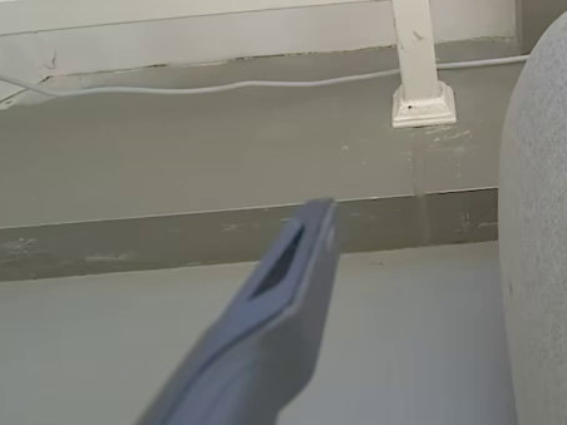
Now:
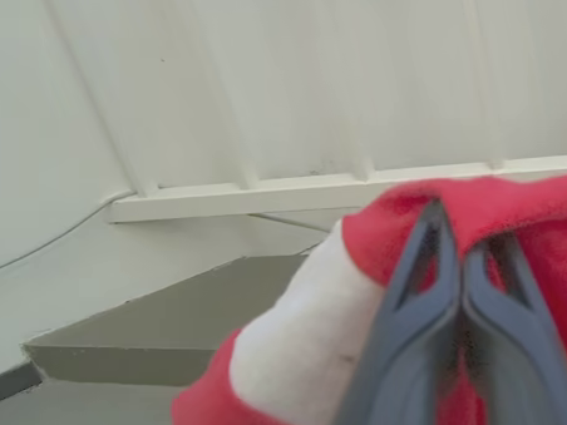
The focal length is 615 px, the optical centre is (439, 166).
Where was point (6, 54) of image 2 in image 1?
out of view
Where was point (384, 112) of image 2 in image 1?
out of view
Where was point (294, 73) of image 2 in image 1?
out of view
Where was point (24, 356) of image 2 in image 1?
out of view
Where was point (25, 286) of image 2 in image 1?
out of view
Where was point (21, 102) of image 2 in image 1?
out of view
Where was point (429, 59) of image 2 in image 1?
out of view
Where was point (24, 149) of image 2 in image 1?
out of view
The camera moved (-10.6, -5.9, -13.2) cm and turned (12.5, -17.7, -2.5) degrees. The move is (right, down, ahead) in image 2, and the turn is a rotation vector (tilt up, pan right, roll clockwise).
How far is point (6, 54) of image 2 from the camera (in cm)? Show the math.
In image 1: out of view, so can't triangulate
Estimated depth: about 85.1 cm
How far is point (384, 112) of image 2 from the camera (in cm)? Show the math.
In image 1: out of view, so can't triangulate
Estimated depth: about 107.4 cm
